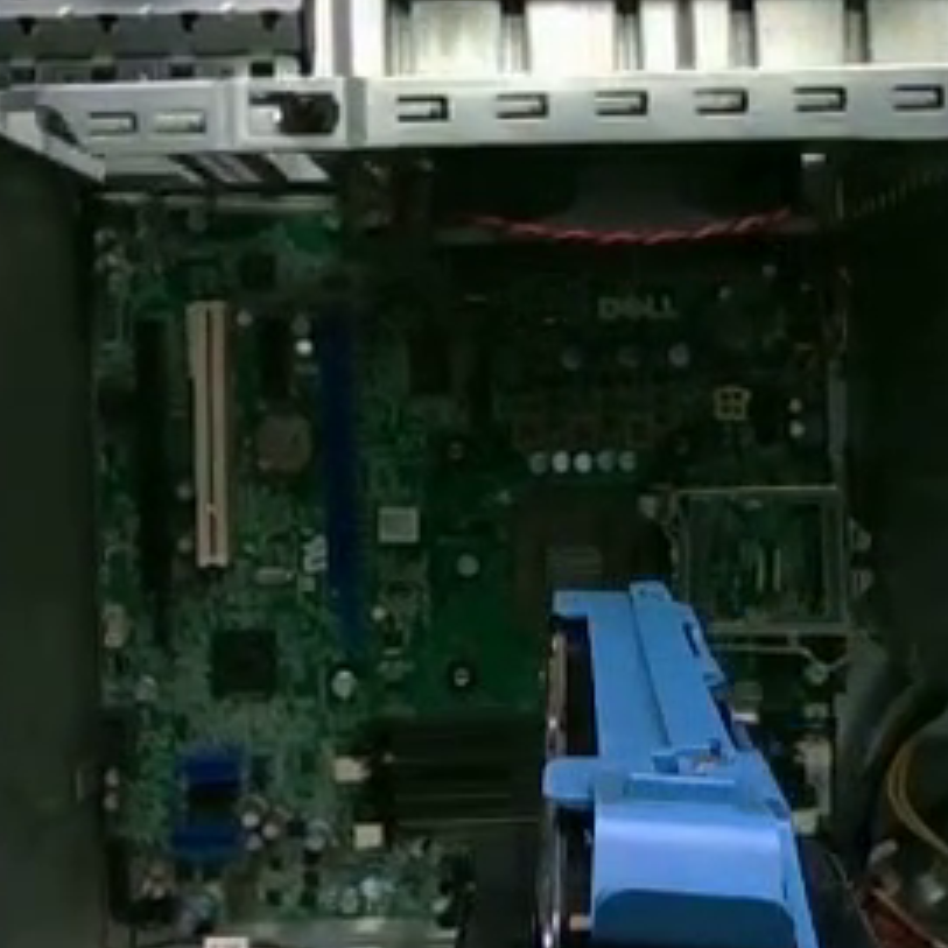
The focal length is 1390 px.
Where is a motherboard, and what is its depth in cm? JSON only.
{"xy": [376, 439], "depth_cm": 45.9}
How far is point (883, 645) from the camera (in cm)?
42.7
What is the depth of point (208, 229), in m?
0.458
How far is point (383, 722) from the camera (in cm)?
45.7
